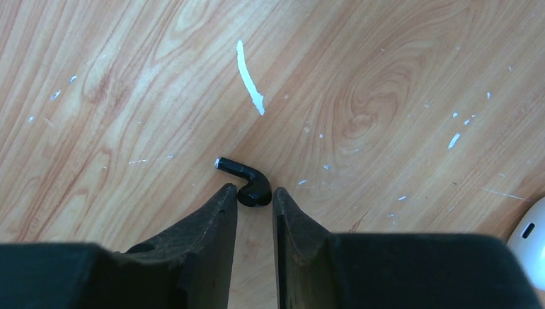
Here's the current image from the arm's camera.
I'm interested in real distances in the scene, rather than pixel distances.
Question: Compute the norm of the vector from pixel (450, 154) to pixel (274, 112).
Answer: 9.3 centimetres

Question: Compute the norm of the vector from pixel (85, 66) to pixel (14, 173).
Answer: 6.3 centimetres

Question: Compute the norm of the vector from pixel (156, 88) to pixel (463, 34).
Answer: 14.3 centimetres

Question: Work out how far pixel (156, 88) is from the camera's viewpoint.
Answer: 13.6 centimetres

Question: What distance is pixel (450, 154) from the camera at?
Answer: 15.7 centimetres

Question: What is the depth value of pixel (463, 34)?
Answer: 14.1 centimetres

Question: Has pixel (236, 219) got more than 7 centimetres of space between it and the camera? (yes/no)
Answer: Yes

